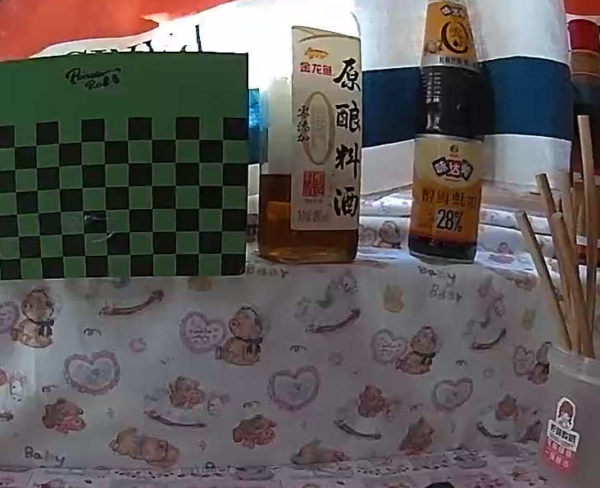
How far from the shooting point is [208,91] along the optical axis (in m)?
0.276

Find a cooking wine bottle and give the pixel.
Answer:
(312, 117)

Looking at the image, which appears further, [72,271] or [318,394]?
[318,394]

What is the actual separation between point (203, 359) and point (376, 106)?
251mm

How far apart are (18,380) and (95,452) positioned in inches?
3.00

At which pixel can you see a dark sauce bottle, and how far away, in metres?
[449, 133], 0.389 metres

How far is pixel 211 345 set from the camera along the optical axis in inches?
12.23

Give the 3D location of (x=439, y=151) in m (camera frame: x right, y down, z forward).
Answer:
(0.114, -0.076, 0.393)

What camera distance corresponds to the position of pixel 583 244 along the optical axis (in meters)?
0.453

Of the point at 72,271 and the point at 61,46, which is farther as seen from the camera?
the point at 61,46

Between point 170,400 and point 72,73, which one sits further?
point 170,400

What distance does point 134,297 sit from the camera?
0.299m

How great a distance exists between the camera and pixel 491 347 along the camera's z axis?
14.77 inches

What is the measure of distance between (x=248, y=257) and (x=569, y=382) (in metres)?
0.254

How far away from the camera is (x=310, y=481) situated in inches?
12.82

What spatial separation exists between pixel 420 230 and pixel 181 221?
21.0 centimetres

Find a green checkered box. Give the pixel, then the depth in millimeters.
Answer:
(105,170), 268 millimeters

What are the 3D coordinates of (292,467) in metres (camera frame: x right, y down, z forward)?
(-0.002, 0.161, 0.341)

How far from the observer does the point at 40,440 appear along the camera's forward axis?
0.293 metres

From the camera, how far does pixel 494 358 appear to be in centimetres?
37.7
